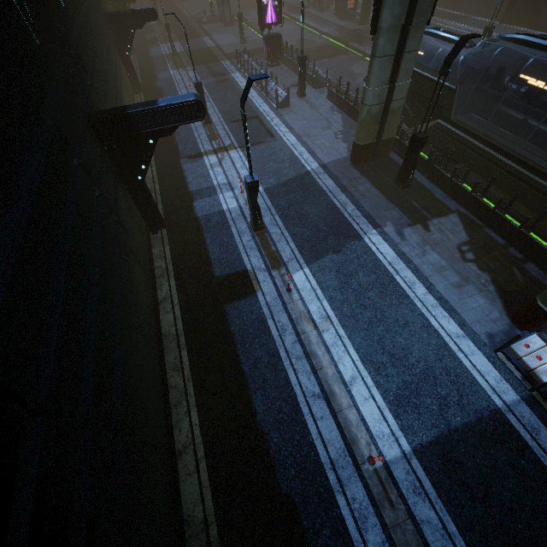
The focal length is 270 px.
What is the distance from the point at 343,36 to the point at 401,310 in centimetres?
3744

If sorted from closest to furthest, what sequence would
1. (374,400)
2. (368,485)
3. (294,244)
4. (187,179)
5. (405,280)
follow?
(368,485)
(374,400)
(405,280)
(294,244)
(187,179)

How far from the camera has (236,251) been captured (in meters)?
11.5

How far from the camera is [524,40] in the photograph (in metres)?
10.5

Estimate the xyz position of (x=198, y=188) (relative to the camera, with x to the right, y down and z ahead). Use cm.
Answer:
(-391, -445, 1431)

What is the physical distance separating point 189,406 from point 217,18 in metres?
51.0

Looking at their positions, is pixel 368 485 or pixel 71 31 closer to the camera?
pixel 368 485

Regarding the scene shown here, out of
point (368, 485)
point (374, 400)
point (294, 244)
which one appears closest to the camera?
point (368, 485)

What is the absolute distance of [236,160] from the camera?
51.9 feet

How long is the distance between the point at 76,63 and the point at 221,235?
7516 mm

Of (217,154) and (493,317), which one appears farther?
(217,154)

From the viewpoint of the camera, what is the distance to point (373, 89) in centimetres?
1186

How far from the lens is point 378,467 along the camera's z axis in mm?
6773

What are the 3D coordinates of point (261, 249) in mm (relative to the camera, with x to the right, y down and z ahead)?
(-481, -980, 11406)

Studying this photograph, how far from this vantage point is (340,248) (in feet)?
36.9

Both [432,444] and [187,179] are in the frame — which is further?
[187,179]

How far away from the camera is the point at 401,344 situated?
8656 millimetres

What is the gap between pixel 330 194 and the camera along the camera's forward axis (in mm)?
13430

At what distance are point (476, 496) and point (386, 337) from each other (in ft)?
13.5

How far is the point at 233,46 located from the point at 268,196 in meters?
26.8

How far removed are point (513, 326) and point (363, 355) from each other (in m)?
4.99

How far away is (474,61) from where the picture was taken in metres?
13.9

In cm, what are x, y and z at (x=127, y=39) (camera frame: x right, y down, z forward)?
(-1088, -1745, 2042)
